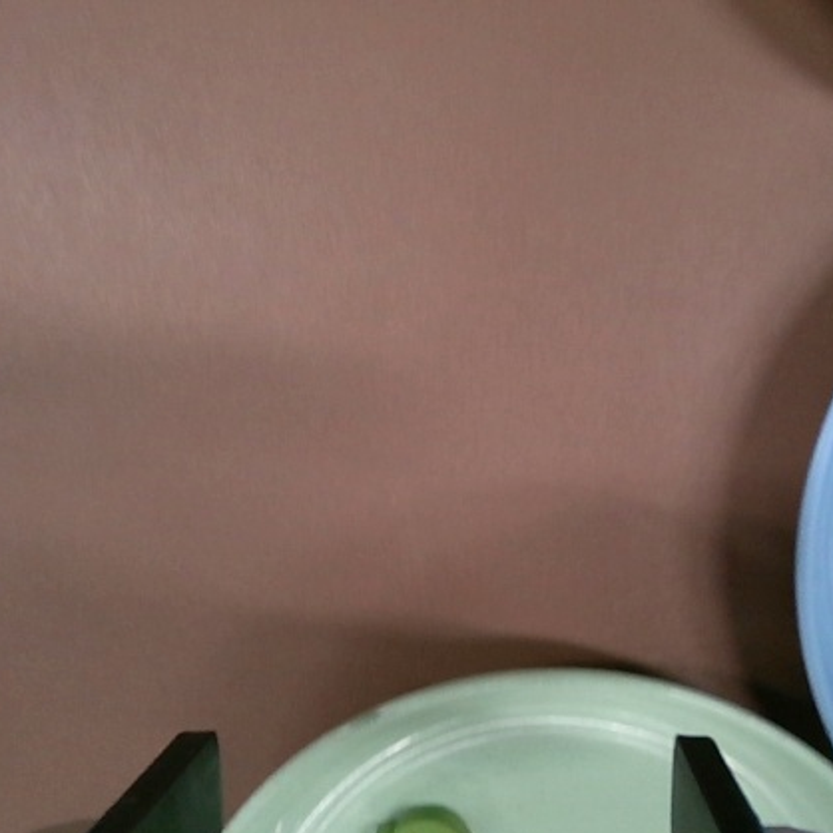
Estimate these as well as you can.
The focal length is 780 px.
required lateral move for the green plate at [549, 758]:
right
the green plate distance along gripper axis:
39 mm
